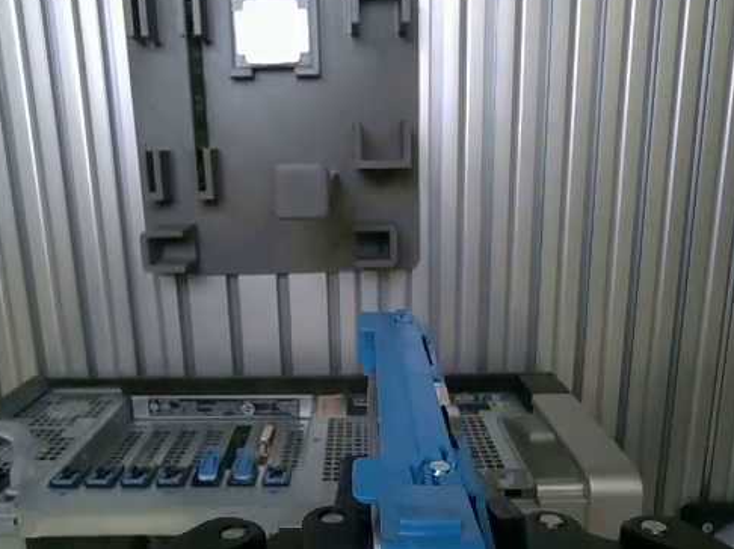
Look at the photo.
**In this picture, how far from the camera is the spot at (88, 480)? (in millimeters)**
333 millimeters.

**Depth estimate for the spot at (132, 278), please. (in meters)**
0.46 meters.

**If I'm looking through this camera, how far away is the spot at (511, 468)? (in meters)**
0.35 meters.

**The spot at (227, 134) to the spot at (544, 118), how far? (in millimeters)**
237 millimeters.

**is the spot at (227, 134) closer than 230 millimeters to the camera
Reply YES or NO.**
NO.

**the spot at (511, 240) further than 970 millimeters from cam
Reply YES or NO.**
NO.

